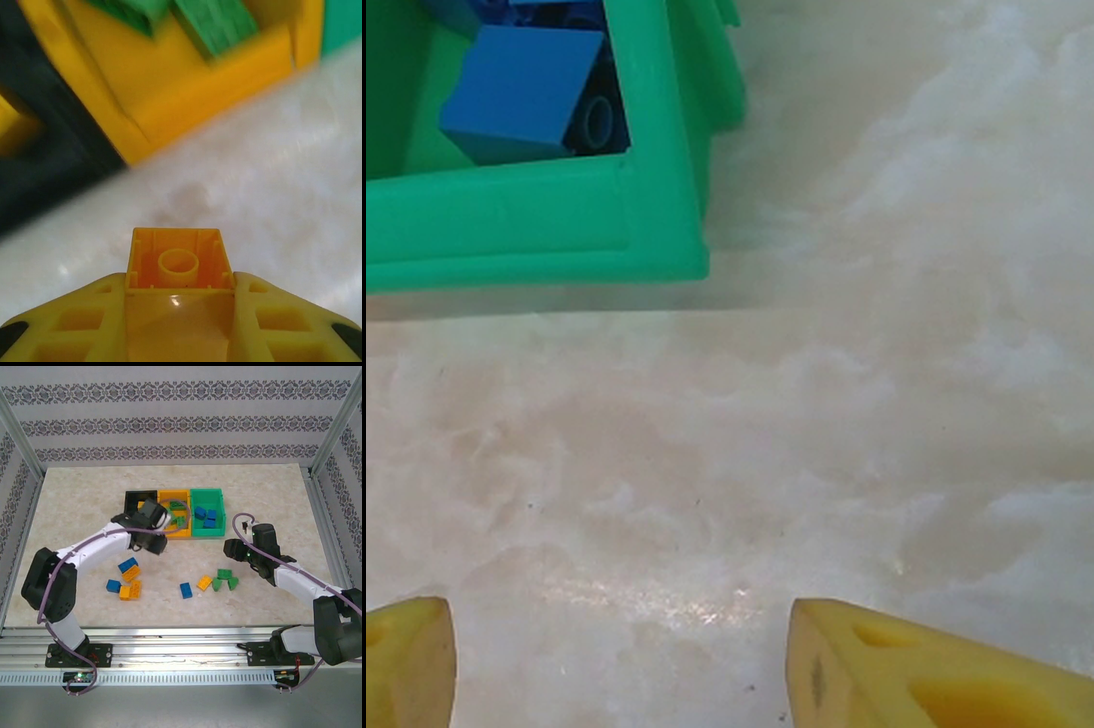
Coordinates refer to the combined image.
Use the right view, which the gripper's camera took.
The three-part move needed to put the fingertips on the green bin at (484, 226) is 0.031 metres left, 0.022 metres up and 0.100 metres forward.
